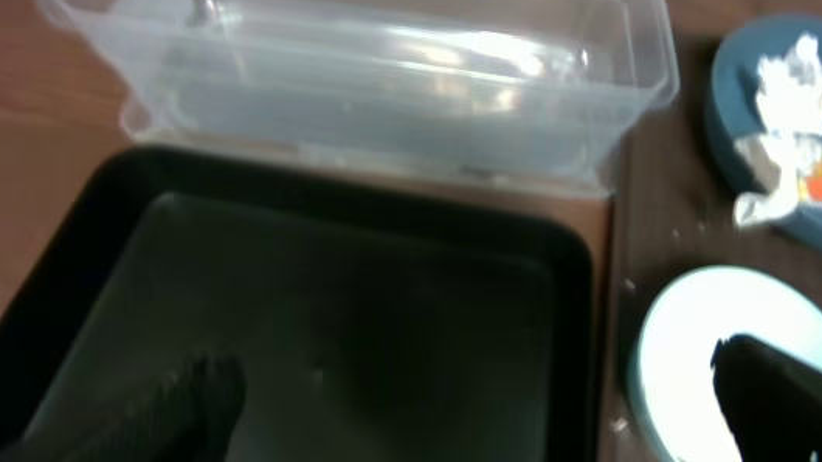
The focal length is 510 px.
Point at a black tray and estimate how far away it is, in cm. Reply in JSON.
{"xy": [397, 306], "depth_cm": 29.0}
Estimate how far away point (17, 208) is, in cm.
29.4
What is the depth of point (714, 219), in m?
0.347
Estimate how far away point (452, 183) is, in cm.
33.5
